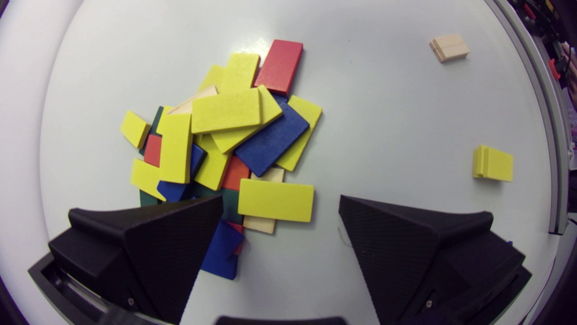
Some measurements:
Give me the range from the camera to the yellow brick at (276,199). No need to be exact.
roughly 4 in

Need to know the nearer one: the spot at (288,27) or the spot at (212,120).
the spot at (212,120)

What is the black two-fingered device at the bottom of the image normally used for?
It is normally used for grasping and holding objects.

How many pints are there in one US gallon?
There are eight pints in one US gallon.

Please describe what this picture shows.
The picture shows a black two-fingered gripper above a white surface, with a pile of colored rectangular blocks on the left and a few separate blocks on the right.

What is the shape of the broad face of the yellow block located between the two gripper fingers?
Rectangular

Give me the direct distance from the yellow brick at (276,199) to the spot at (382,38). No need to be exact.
roughly 5 in

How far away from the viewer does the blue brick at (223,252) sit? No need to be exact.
roughly 4 in

